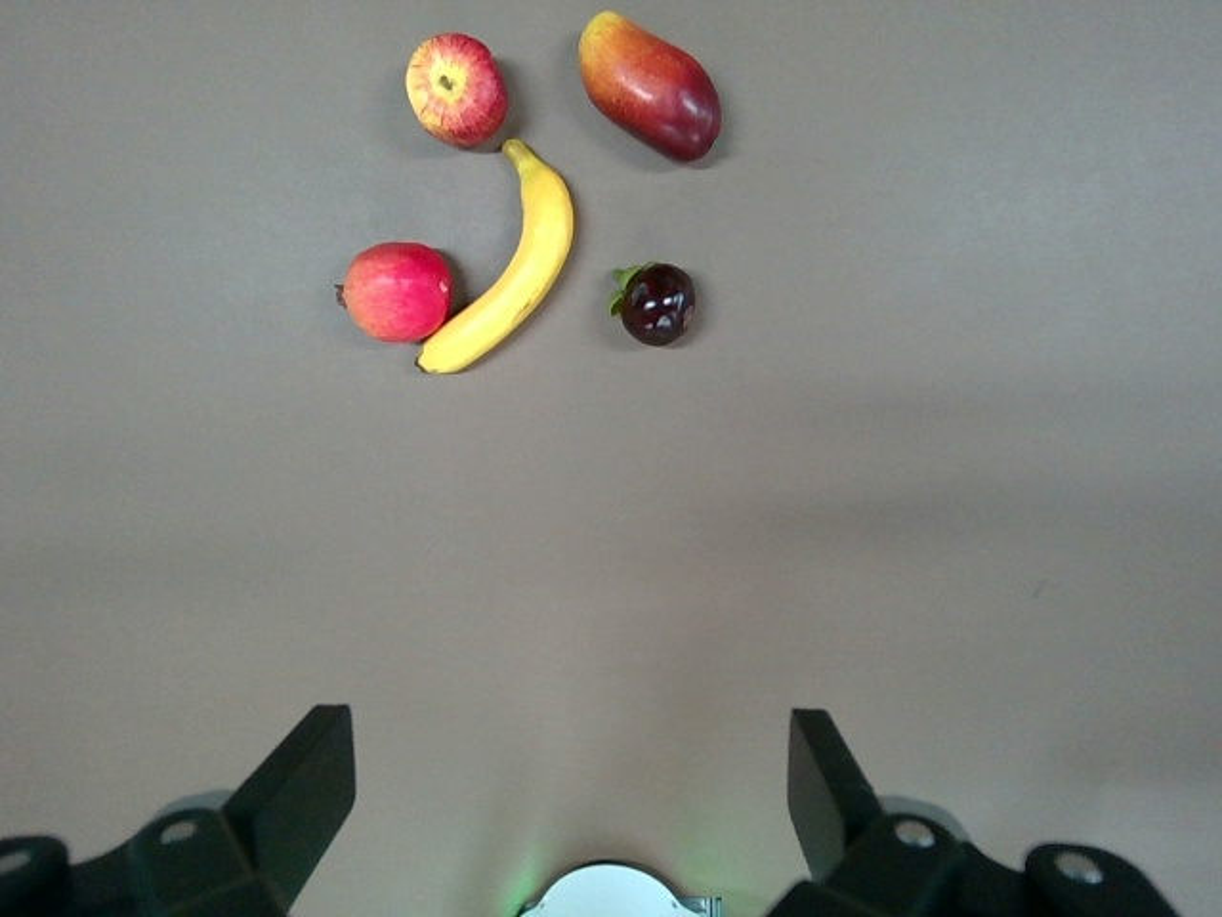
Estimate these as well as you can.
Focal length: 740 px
I'm curious how wide the apple at pixel (455, 86) is. [millimetres] 64
Now find how far the apple at pixel (455, 86) is from the curved yellow banana at pixel (485, 323). [millimetres] 165
